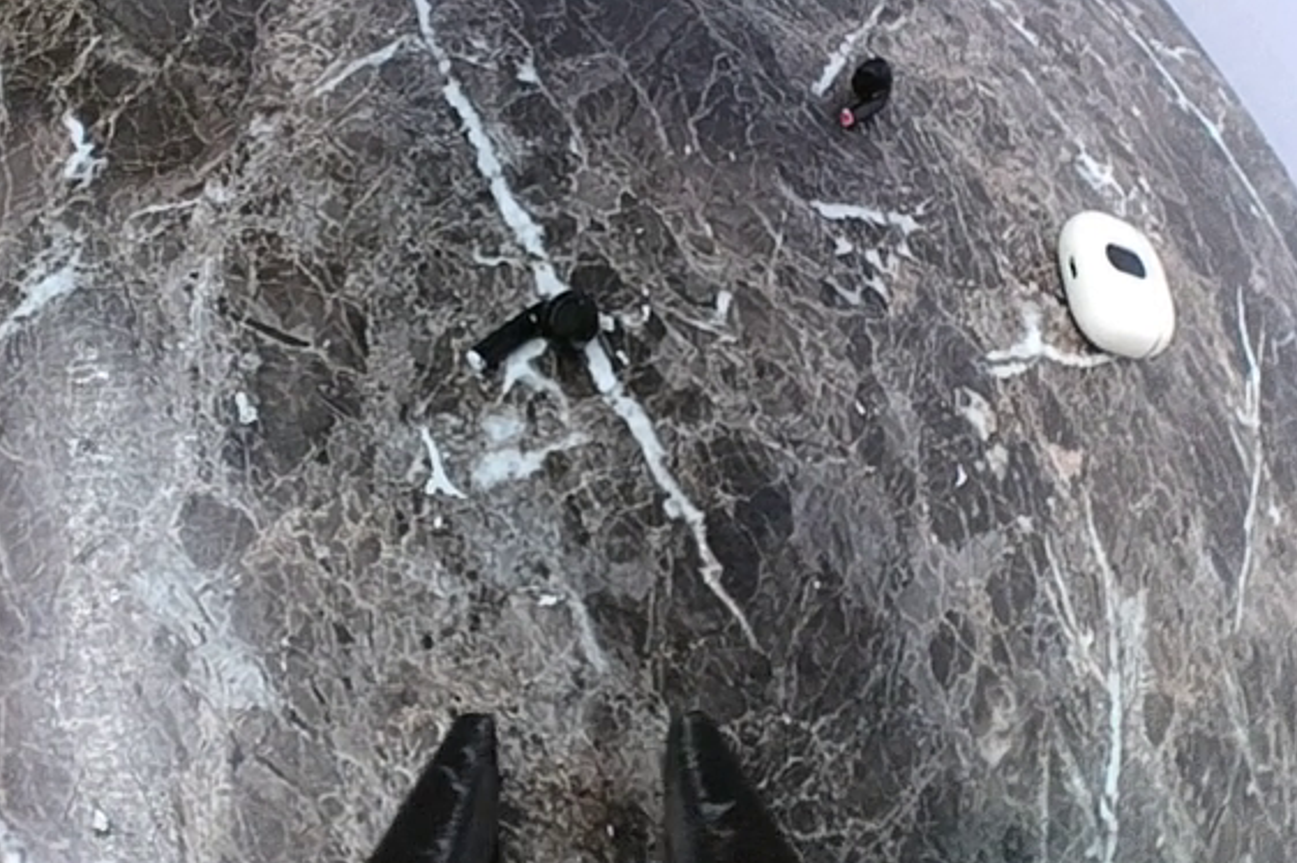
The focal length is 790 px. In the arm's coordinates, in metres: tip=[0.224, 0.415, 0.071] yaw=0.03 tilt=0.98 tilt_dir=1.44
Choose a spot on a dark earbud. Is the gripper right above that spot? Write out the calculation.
Dark earbud: at (566, 319)
Where the gripper would land: (514, 749)
Error right in the picture ≈ 0.009 m
Error up in the picture ≈ 0.098 m
Picture right, in the arm's axes = (cos(yaw), sin(yaw)) = (cos(0.03), sin(0.03)) = (1.000, 0.030)
Picture up, in the arm's axes = (-sin(yaw), cos(yaw)) = (-0.030, 1.000)
Move = error right · picture right + error up · picture up = 0.009 · (1.000, 0.030) + 0.098 · (-0.030, 1.000) = (0.006, 0.098) m
New position = tip + move = (0.224, 0.415) + (0.006, 0.098) = (0.230, 0.513) m
Distance to move = √(0.006² + 0.098²) = 0.098 m
Lined up (within 0.02 m)? 0.098 ≥ 0.02, so no
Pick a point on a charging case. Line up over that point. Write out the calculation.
Charging case: at (1115, 280)
Where the gripper would land: (514, 749)
Error right in the picture ≈ 0.188 m
Error up in the picture ≈ 0.124 m
Picture right, in the arm's axes = (cos(yaw), sin(yaw)) = (cos(0.03), sin(0.03)) = (1.000, 0.030)
Picture up, in the arm's axes = (-sin(yaw), cos(yaw)) = (-0.030, 1.000)
Move = error right · picture right + error up · picture up = 0.188 · (1.000, 0.030) + 0.124 · (-0.030, 1.000) = (0.184, 0.130) m
New position = tip + move = (0.224, 0.415) + (0.184, 0.130) = (0.408, 0.545) m
Distance to move = √(0.184² + 0.130²) = 0.225 m
Lined up to begin with (within 0.02 m)? 0.225 ≥ 0.02, so no
